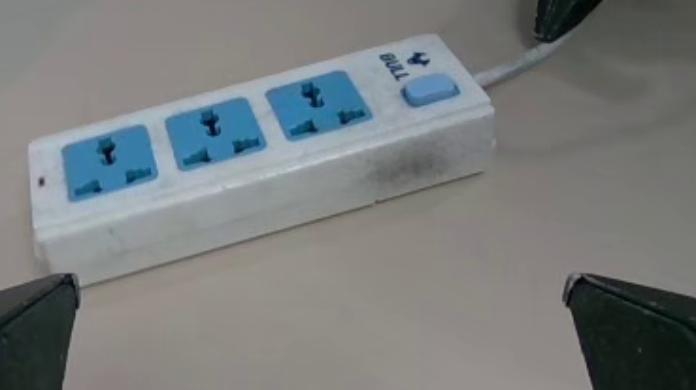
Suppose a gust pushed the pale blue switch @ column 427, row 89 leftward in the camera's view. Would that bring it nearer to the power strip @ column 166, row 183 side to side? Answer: Yes.
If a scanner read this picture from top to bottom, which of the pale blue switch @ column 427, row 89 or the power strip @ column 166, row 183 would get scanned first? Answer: The pale blue switch.
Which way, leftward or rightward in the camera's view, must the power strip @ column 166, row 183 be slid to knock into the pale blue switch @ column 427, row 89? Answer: Rightward.
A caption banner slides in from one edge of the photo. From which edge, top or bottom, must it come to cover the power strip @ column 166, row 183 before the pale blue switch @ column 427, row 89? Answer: Bottom.
